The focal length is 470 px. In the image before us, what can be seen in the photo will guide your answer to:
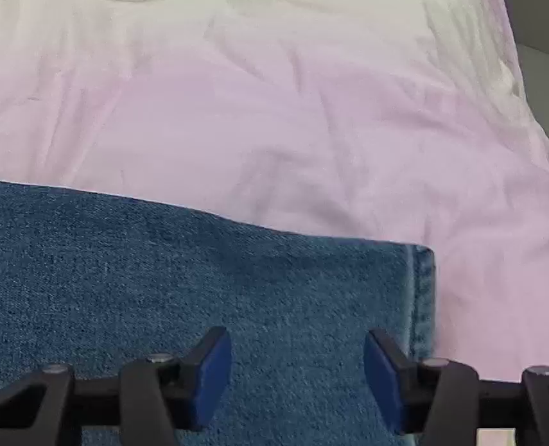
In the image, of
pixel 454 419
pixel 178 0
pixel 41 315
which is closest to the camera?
pixel 454 419

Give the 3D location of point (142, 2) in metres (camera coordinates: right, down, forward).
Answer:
(-0.114, -0.187, 0.365)

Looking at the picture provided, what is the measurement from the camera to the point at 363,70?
32.4 cm

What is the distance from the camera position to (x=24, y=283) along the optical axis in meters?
0.229

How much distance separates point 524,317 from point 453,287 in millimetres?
50

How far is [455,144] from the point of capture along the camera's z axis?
12.49 inches

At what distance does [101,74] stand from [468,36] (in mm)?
337

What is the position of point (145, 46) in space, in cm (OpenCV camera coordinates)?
(-9.8, -13.3, 33.5)

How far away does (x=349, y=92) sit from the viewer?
1.037ft

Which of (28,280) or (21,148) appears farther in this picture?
(21,148)

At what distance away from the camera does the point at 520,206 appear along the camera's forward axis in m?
0.302

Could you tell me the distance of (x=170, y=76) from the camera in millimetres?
315

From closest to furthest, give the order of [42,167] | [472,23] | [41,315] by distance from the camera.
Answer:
1. [41,315]
2. [42,167]
3. [472,23]

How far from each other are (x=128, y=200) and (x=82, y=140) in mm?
68

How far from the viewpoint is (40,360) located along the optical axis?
211 mm

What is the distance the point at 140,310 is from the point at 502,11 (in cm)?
59.8

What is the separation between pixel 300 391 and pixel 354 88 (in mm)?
203

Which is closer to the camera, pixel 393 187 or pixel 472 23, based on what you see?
pixel 393 187

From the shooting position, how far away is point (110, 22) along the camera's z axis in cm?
34.7

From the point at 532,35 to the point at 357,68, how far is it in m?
0.699

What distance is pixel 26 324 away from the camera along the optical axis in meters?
0.219

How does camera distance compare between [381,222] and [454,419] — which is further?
[381,222]

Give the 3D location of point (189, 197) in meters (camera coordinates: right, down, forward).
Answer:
(-0.048, -0.014, 0.271)
